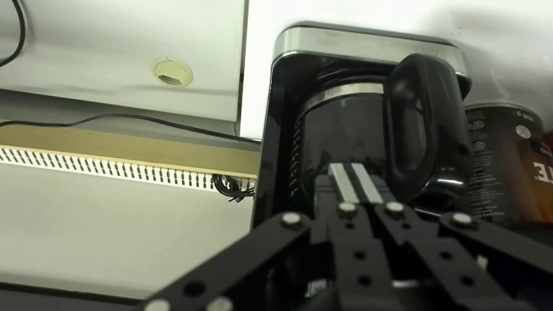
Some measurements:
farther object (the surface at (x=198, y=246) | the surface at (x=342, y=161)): the surface at (x=198, y=246)
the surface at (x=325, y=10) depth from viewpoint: 39.0 cm
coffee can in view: yes
